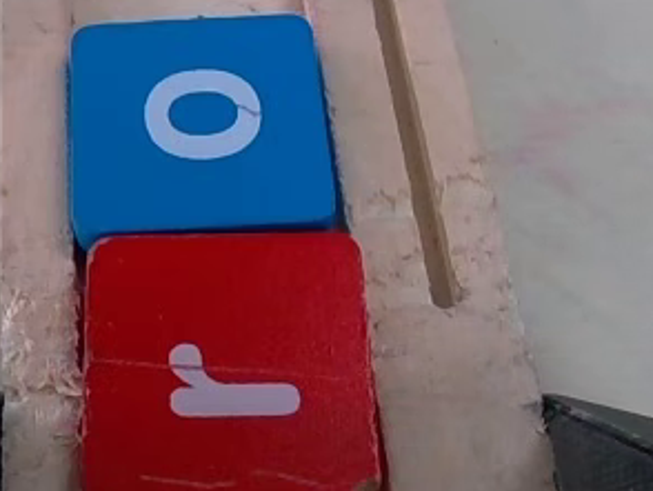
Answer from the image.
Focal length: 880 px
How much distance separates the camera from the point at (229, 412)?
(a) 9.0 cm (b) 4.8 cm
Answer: (a) 9.0 cm
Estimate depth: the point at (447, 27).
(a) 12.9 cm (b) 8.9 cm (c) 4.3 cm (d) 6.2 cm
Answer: (a) 12.9 cm
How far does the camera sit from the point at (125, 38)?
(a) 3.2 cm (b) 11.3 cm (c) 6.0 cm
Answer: (b) 11.3 cm
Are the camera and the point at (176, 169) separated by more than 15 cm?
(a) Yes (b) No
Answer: (b) No
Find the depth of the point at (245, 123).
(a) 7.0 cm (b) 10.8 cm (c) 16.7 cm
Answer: (b) 10.8 cm
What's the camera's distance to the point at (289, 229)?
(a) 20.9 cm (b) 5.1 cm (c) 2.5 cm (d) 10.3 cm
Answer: (d) 10.3 cm
